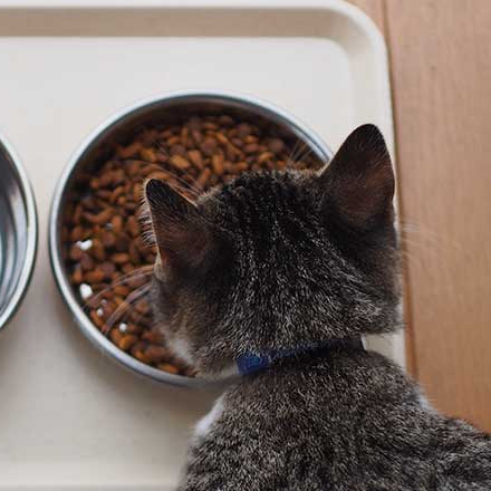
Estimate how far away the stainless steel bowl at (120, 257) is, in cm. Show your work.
Edge pixels: (260, 102), (103, 352)
Real size ~ 13.4 cm
Size in the image = sqrt((260 - 103)**2 + (352 - 102)**2) = 295 px
Focal length ~ 1400 px
Depth = focal length * real size / size in the image = 1400 * 13.4 / 295 = 63.6 cm
